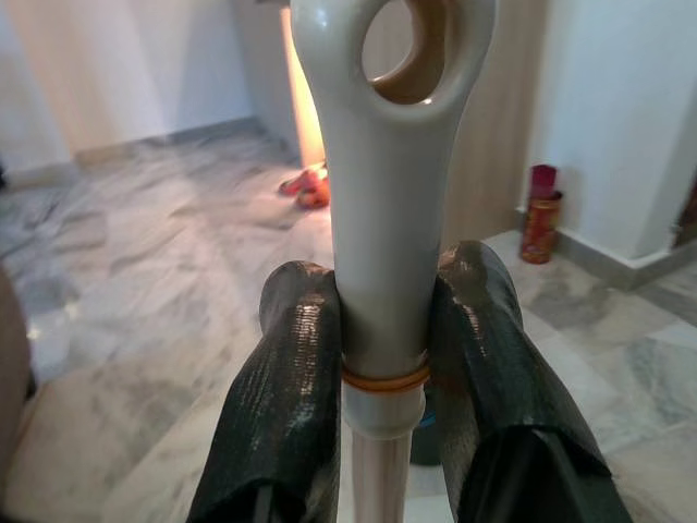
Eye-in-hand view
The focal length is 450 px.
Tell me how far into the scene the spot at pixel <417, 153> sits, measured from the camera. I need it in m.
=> 0.068 meters
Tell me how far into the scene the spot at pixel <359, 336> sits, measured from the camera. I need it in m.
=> 0.087 meters
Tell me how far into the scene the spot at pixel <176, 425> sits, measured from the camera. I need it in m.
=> 1.006 meters
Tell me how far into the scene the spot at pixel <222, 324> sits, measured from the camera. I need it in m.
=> 1.286 meters
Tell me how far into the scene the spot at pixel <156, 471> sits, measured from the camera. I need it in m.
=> 0.924 meters
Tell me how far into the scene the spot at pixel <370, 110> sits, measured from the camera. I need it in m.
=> 0.062 meters
